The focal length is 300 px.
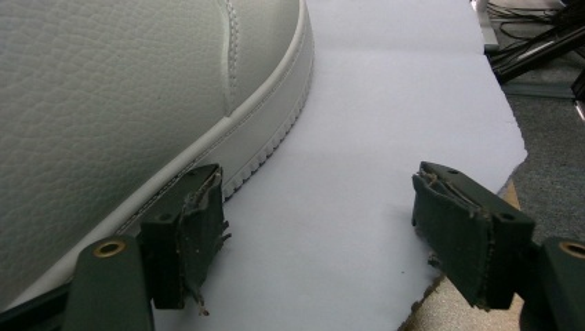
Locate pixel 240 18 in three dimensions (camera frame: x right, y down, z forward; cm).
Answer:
(-1.8, -5.2, 10.6)

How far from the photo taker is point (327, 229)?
10.7cm

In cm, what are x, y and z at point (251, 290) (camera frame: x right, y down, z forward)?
(-1.3, 4.0, 9.6)

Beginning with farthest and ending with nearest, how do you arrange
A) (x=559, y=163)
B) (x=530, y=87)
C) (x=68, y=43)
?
(x=530, y=87), (x=559, y=163), (x=68, y=43)

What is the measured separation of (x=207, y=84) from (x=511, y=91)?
1.318 meters

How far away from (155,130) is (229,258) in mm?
50

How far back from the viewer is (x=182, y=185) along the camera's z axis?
3.02 inches

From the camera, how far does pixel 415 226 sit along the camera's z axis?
0.342 feet

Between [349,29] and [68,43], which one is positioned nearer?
[68,43]

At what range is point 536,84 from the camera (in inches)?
43.39

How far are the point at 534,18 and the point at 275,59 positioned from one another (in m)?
1.830

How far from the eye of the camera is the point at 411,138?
0.433 feet

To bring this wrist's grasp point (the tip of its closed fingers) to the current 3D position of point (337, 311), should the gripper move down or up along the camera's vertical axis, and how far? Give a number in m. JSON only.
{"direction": "down", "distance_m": 0.037}

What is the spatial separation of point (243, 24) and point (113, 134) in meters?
0.061

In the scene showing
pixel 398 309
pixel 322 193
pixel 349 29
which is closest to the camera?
pixel 398 309

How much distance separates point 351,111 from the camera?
0.147 meters

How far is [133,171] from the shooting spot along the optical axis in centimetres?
8.0

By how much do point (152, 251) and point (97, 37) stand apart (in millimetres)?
51

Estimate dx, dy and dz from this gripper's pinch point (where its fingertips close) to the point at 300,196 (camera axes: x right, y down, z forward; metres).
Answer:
(-0.006, 0.006, 0.005)

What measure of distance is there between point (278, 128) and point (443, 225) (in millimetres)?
78

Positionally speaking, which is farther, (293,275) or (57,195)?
(293,275)

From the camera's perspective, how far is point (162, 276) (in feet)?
0.204

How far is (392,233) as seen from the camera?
10.4 centimetres

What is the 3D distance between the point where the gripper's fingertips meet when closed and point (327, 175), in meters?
0.012

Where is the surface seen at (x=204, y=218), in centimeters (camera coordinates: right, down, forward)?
(-2.1, 1.3, 7.2)

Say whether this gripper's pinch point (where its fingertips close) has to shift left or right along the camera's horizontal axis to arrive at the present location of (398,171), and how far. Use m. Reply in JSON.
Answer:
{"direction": "right", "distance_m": 0.034}

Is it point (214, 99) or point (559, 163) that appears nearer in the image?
point (214, 99)
